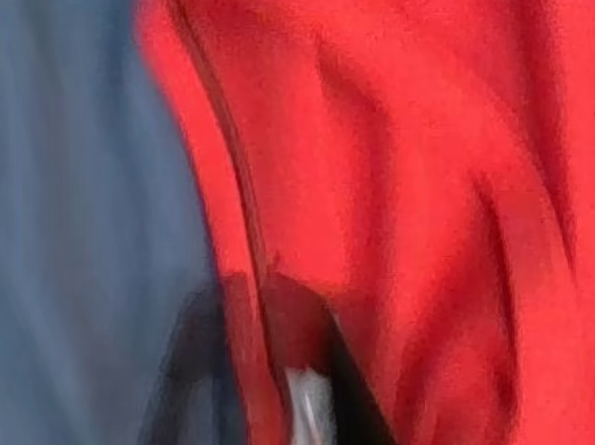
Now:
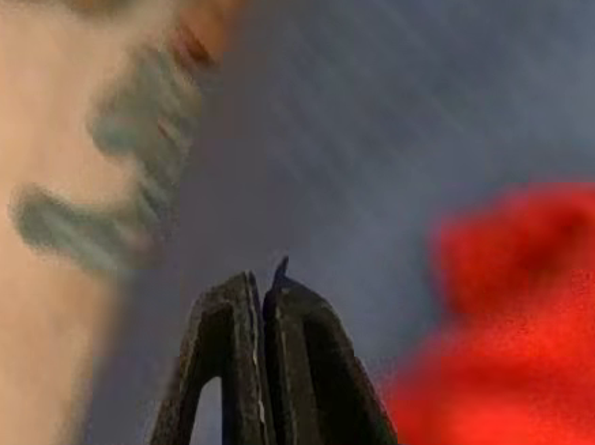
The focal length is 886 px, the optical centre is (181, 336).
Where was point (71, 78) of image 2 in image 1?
out of view
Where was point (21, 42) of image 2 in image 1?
out of view
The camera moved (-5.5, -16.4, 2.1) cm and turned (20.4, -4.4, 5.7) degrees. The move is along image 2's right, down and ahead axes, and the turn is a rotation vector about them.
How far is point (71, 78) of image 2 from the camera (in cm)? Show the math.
In image 1: out of view, so can't triangulate
Depth ≈ 82.6 cm
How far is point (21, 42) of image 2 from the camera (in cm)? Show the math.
In image 1: out of view, so can't triangulate
Depth ≈ 82.1 cm
